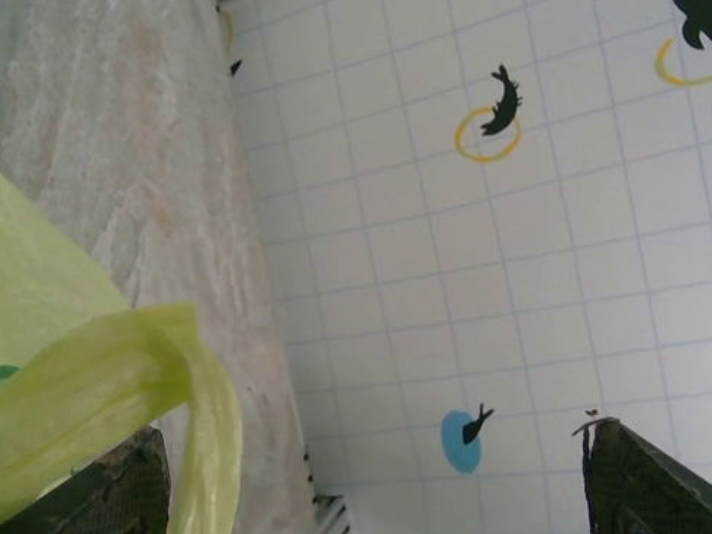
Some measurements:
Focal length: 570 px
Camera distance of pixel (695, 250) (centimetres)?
62.8

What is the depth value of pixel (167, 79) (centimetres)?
60.0

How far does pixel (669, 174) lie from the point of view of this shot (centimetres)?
63.0

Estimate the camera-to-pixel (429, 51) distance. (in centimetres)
70.9

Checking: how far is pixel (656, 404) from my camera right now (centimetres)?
65.8

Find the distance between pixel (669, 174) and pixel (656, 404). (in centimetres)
26.7

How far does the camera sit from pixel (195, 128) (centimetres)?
63.2

